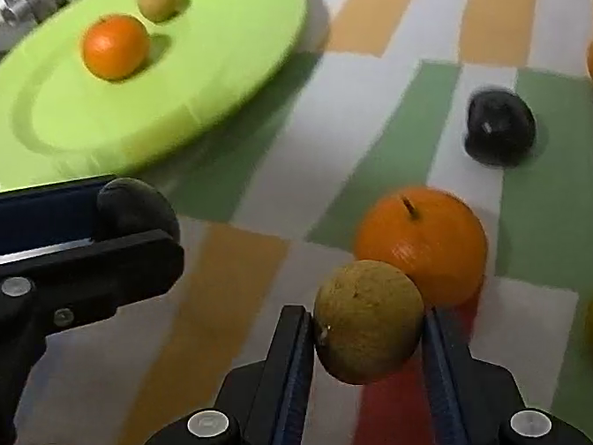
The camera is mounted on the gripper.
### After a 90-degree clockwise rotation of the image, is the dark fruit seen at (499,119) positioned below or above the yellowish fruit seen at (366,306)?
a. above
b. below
b.

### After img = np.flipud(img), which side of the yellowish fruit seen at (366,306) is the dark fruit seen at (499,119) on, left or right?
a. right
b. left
a.

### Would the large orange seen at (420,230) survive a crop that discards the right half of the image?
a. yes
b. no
b.

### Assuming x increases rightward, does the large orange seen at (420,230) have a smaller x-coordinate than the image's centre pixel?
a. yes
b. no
b.

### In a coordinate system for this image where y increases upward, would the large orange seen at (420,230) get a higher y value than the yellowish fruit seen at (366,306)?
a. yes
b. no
a.

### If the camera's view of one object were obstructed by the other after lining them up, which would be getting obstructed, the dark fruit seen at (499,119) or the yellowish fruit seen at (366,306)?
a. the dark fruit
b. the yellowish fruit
a.

